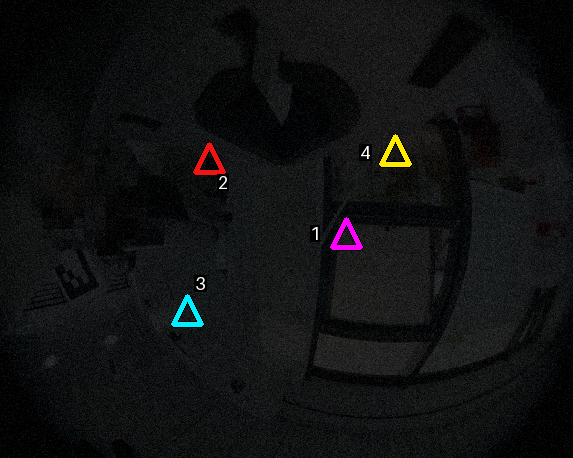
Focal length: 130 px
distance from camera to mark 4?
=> 721 millimetres.
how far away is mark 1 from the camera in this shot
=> 869 millimetres.
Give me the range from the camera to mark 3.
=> 279 millimetres.
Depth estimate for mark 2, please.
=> 151 millimetres.
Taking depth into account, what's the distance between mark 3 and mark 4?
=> 1374 millimetres.
